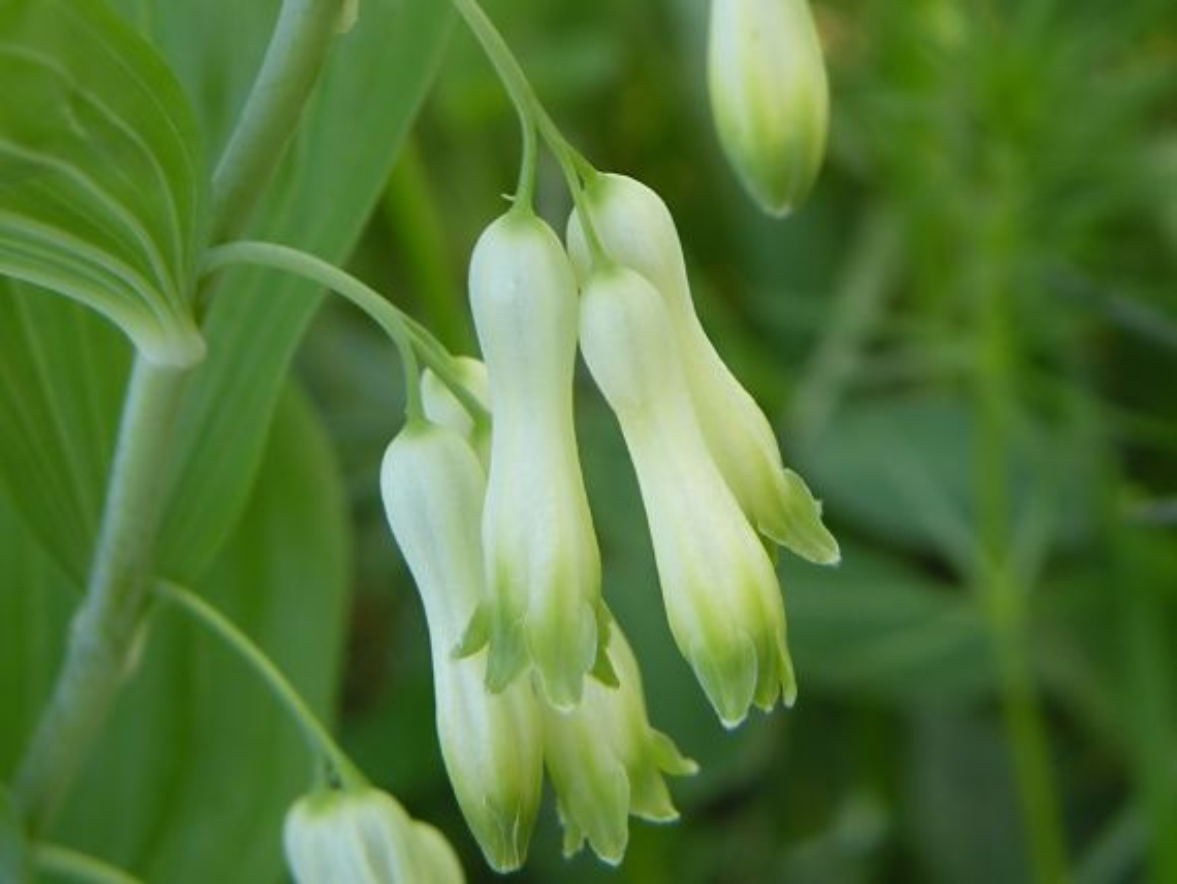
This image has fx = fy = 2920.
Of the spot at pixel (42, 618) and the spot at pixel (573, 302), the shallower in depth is the spot at pixel (573, 302).
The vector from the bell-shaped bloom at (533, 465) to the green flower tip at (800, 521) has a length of 0.4 inches.
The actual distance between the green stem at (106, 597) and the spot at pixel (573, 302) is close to 1.0 inches.
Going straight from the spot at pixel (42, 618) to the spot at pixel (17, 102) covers 2.1 inches.
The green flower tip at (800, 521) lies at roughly 4.2 inches from the camera.
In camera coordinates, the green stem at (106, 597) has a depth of 4.6 inches.
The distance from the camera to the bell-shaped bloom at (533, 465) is 4.1 inches.
